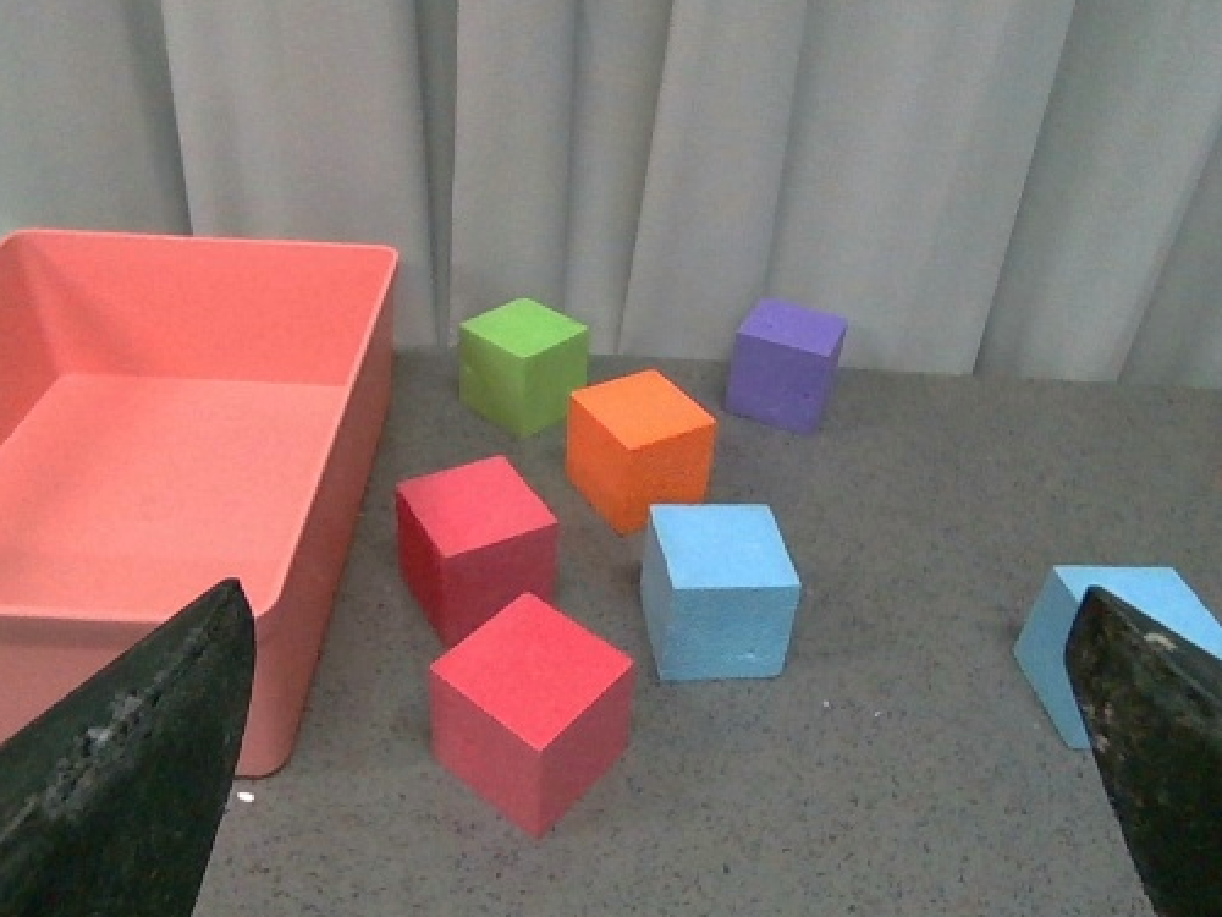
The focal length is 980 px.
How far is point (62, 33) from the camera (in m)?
0.606
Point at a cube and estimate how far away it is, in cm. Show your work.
Pixel: (529, 700)
Opposite edges: (467, 782), (591, 630)
Size in the image = sqrt((591 - 467)**2 + (782 - 630)**2) = 196 px
Actual size ~ 8.0 cm
Depth = focal length * actual size / size in the image = 980 * 8.0 / 196 = 40.0 cm
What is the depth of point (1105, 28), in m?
0.610
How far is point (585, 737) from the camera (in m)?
0.384
